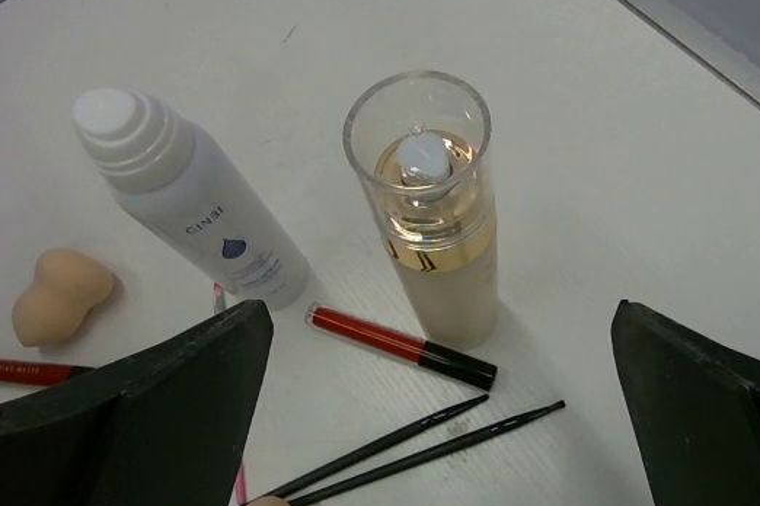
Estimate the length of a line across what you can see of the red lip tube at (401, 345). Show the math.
True size ≈ 10.4 cm
Endpoints: (307, 311), (494, 379)
Size in pixels = √((494 − 307)² + (379 − 311)²) = 199 px
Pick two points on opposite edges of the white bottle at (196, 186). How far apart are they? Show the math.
True size ≈ 4.1 cm
Endpoints: (158, 235), (223, 152)
Size in pixels = √((223 − 158)² + (235 − 152)²) = 105 px
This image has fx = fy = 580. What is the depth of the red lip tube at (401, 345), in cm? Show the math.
Depth = focal length × true size / size in pixels = 580 × 10.4 / 199 = 30.3 cm
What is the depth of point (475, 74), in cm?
37.4
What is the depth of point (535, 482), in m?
0.267
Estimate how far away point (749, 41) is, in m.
0.367
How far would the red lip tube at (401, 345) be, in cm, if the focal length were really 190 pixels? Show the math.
Depth = focal length × true size / size in pixels = 190 × 10.4 / 199 = 9.9 cm
